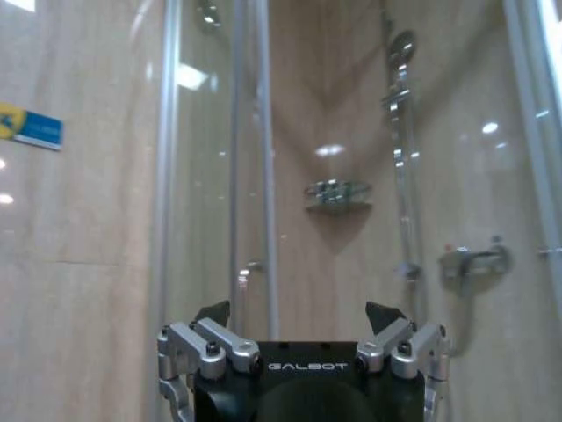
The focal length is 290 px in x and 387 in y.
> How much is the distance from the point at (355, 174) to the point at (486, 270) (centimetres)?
57.3 centimetres
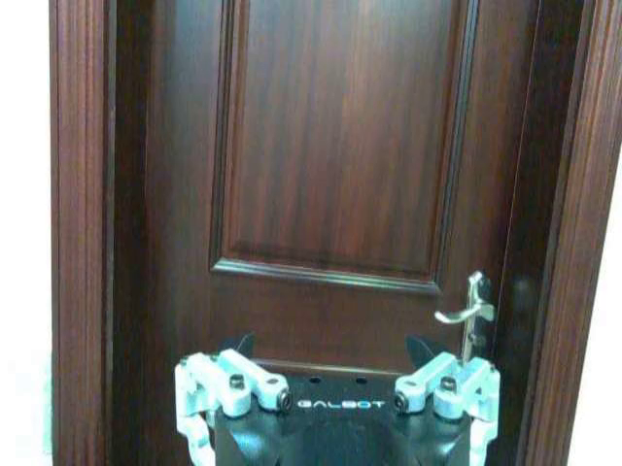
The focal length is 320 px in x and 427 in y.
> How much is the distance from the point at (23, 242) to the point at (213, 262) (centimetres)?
26.3 centimetres
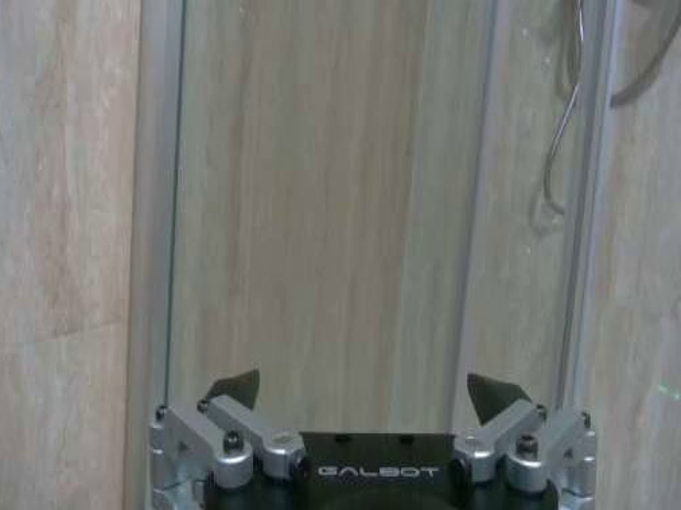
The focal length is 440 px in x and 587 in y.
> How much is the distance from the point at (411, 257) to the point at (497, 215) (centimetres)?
24.2 centimetres
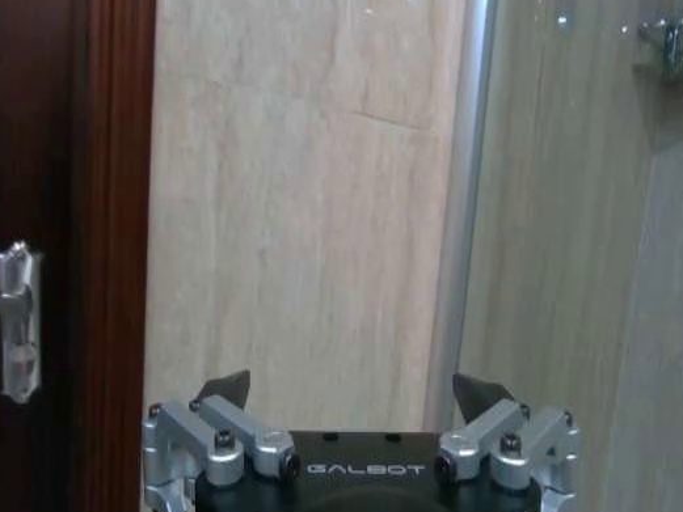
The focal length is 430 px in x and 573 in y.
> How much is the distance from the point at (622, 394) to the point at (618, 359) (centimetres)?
10.2 centimetres
